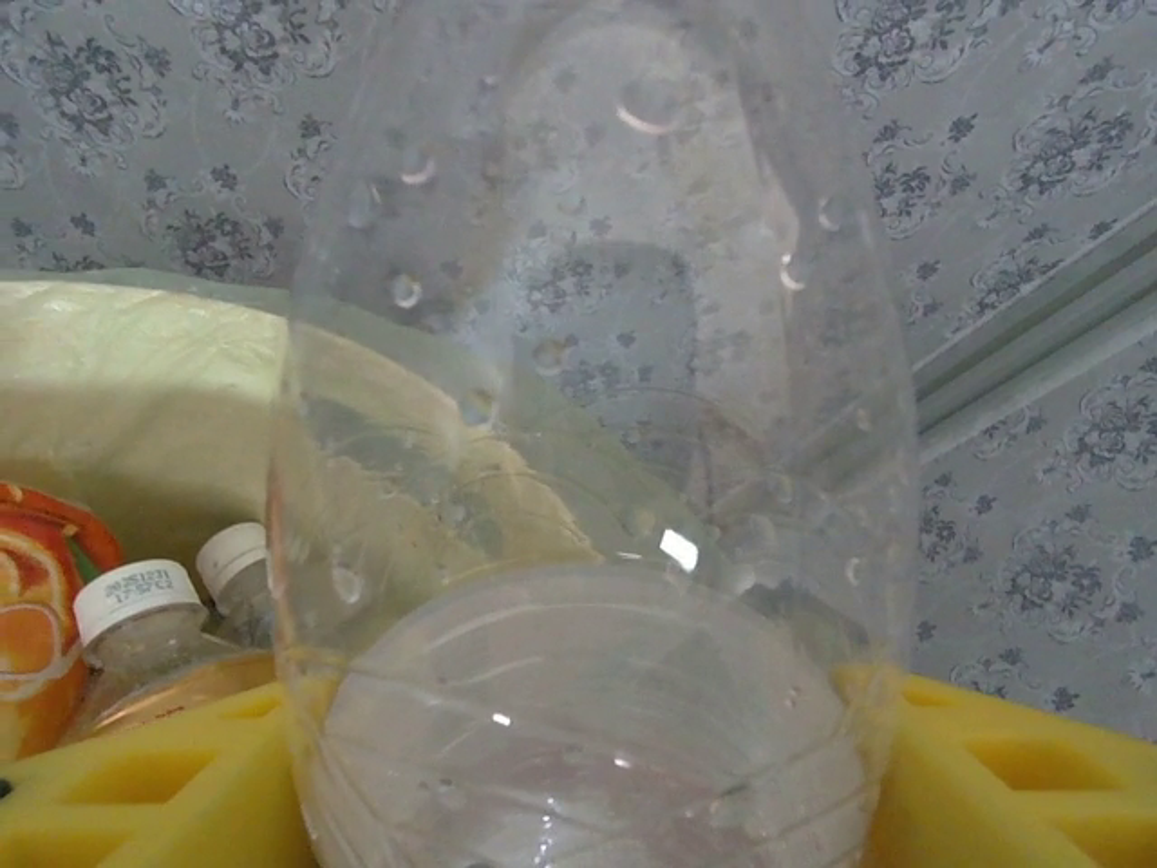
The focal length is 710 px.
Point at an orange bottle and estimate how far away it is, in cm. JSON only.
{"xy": [55, 543], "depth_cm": 20.5}
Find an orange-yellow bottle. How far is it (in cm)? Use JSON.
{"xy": [141, 613], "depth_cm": 20.1}
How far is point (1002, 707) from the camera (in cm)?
7.6
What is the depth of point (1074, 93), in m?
0.312
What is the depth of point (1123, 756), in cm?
6.5
